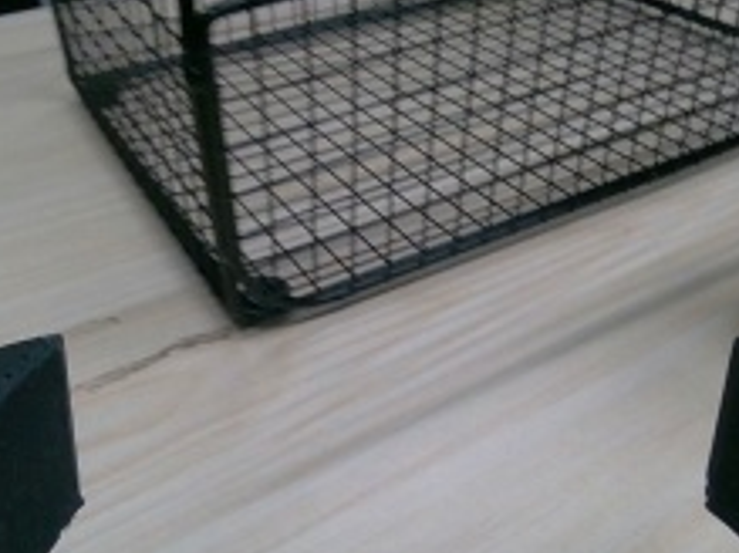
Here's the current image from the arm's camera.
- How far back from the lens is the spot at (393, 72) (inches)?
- About 14.5 in
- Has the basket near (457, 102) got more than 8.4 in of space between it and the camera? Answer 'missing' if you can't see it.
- Yes
